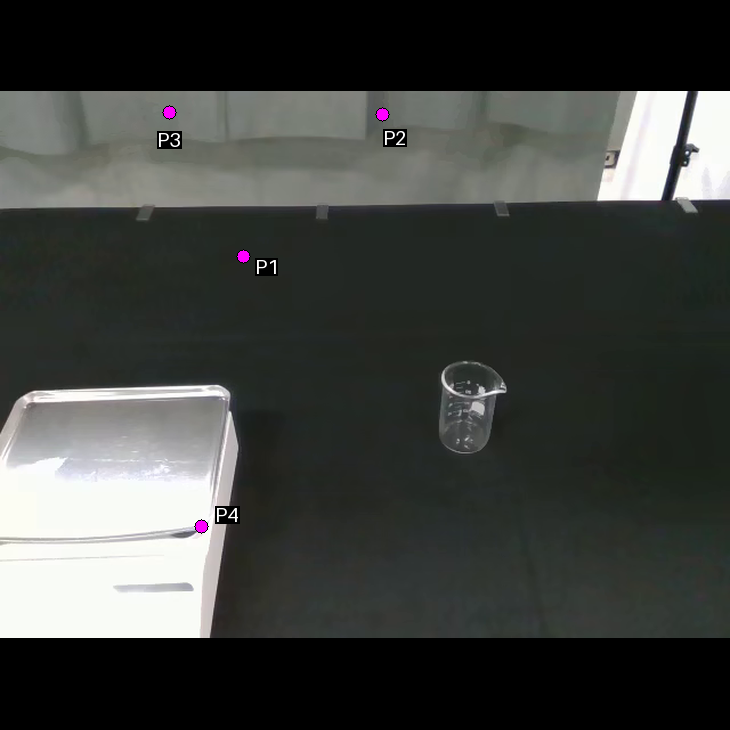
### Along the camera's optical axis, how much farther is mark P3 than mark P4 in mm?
619 mm

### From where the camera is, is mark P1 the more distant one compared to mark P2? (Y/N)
N

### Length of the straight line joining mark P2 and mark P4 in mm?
856 mm

